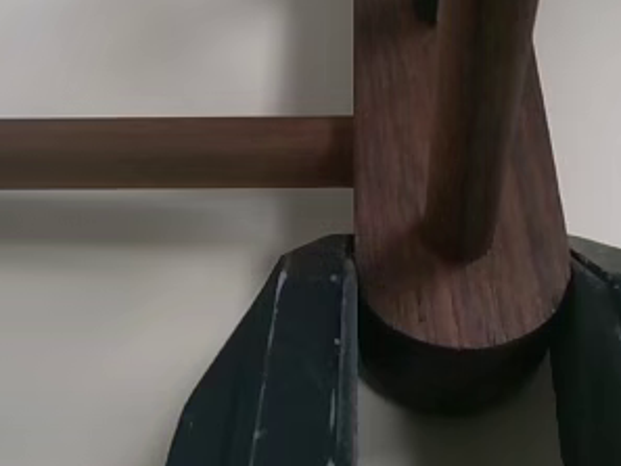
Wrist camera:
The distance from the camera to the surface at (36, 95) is 13.7 cm.
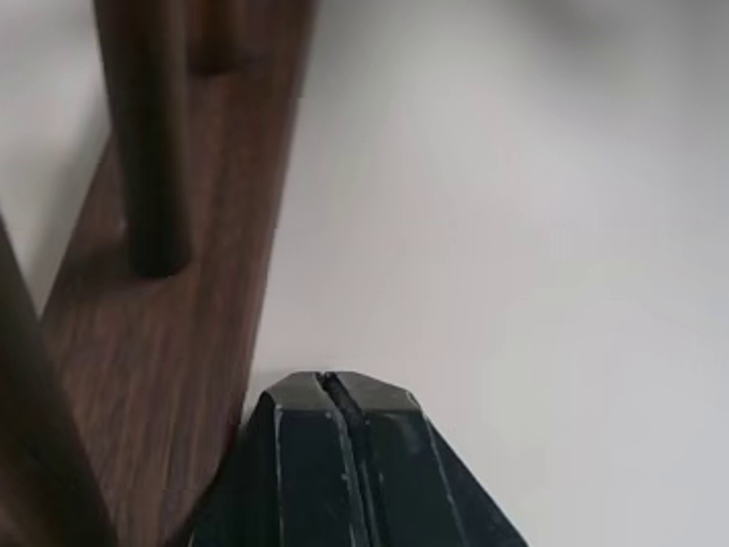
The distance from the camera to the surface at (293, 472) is 7.1 cm.
